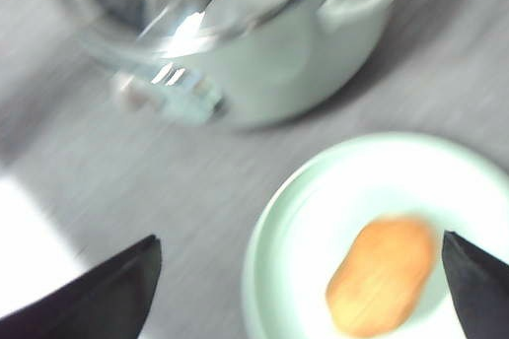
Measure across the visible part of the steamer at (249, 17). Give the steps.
True size ~ 22.9 cm
Edges: (70, 17), (388, 17)
Apparent size = 388 - 70 = 318 px
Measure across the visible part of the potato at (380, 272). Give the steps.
True size ~ 5.1 cm
Edges: (347, 252), (421, 298)
Apparent size = sqrt((421 - 347)**2 + (298 - 252)**2) = 87 px
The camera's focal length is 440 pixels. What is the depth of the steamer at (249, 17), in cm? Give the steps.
Distance from the camera = focal length * true size / apparent size = 440 * 22.9 / 318 = 31.7 cm
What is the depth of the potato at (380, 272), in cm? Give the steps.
Distance from the camera = focal length * true size / apparent size = 440 * 5.1 / 87 = 25.8 cm
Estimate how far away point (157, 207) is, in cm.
38.9
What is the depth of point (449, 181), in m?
0.322
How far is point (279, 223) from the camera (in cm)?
34.0
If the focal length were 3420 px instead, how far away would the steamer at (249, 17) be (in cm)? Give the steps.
Distance from the camera = focal length * true size / apparent size = 3420 * 22.9 / 318 = 246.3 cm
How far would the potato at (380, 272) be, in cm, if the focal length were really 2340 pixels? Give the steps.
Distance from the camera = focal length * true size / apparent size = 2340 * 5.1 / 87 = 137.2 cm
